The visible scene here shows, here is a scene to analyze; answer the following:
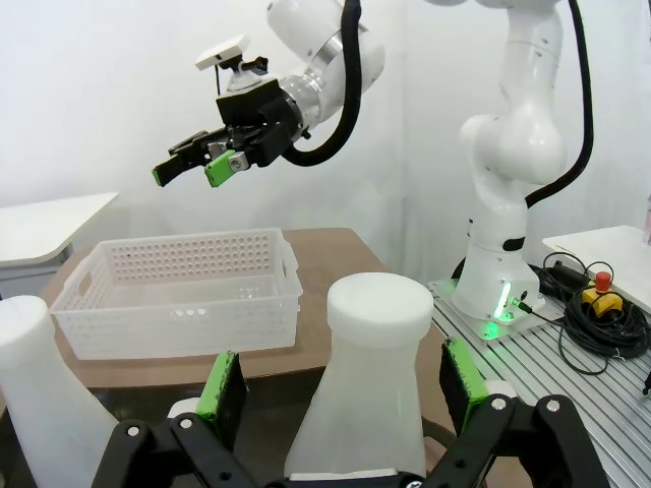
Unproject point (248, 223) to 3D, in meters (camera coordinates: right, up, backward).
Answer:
(-0.298, 0.099, -1.416)

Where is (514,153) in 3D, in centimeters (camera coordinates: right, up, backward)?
(31.6, 16.0, -54.9)

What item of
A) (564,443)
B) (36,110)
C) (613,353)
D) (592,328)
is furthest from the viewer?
(36,110)

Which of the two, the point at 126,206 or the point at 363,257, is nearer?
the point at 363,257

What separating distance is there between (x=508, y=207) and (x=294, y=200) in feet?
3.078

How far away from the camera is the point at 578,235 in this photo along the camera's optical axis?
38.78 inches

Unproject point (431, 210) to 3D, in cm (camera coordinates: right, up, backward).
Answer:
(45.5, 16.1, -152.7)

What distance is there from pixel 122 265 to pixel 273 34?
1057mm

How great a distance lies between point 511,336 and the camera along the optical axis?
24.95 inches

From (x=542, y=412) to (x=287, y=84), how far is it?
44.5 cm

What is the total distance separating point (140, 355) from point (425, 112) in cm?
135.6

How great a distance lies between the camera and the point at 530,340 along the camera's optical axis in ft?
2.045

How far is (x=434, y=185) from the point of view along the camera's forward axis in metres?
1.480

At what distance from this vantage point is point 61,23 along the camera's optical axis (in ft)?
3.023

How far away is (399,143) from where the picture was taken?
1469mm

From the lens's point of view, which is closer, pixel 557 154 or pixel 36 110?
pixel 557 154

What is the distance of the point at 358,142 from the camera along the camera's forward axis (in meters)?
1.421

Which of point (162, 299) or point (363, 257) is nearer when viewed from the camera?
point (162, 299)

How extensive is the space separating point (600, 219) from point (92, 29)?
2.450 meters

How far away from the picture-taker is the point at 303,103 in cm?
43.9

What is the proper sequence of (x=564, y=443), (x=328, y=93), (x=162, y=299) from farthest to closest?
(x=162, y=299) > (x=328, y=93) > (x=564, y=443)

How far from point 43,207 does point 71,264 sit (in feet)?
2.196

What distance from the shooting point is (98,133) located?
112.9cm
